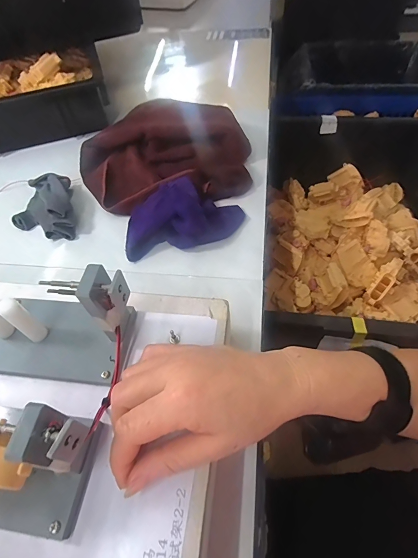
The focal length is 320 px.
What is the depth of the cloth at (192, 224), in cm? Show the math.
Endpoints: (125, 243), (245, 213)
True span ≈ 16.3 cm
Span in the image = √((245 − 125)² + (243 − 213)²) = 124 px
Depth = focal length × true span / span in the image = 320 × 16.3 / 124 = 42.1 cm
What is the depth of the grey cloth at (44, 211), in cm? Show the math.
Endpoints: (53, 173), (54, 241)
True span ≈ 9.7 cm
Span in the image = √((54 − 53)² + (241 − 173)²) = 68 px
Depth = focal length × true span / span in the image = 320 × 9.7 / 68 = 45.6 cm
